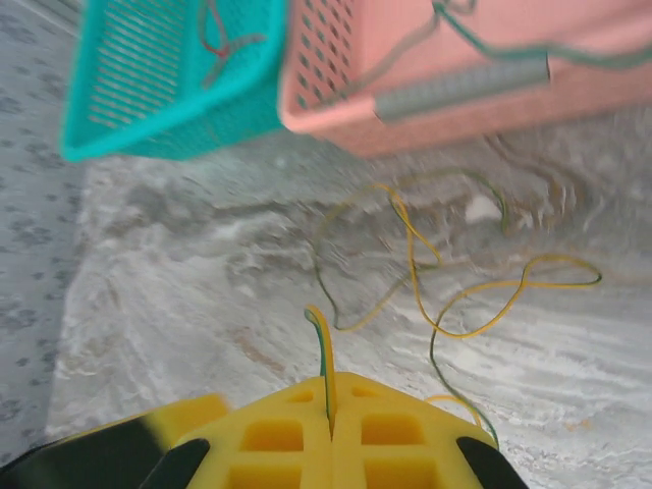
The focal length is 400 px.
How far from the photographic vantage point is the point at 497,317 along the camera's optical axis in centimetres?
23.1

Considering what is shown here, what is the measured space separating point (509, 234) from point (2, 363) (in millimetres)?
614

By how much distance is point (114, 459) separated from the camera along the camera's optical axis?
12.2 cm

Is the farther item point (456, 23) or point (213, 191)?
point (213, 191)

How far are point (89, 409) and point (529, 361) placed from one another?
1.488ft

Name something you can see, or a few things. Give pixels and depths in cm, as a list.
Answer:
- pink basket [611, 87]: 19.3 cm
- marbled bench [163, 306]: 40.2 cm

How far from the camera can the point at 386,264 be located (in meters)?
0.28

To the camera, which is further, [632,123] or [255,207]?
[255,207]

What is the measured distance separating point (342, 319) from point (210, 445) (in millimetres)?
226

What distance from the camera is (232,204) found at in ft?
1.23

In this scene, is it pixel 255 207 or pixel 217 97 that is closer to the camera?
pixel 217 97

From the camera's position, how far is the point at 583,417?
0.20 metres

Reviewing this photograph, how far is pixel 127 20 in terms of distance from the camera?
1.357 ft

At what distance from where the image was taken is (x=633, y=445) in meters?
0.19

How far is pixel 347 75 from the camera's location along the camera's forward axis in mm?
304

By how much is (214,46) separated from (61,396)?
450 millimetres

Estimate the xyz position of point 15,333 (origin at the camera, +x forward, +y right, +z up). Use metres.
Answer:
(0.523, -0.414, -0.118)

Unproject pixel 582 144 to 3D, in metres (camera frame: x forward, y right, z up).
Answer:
(0.224, 0.145, 0.057)
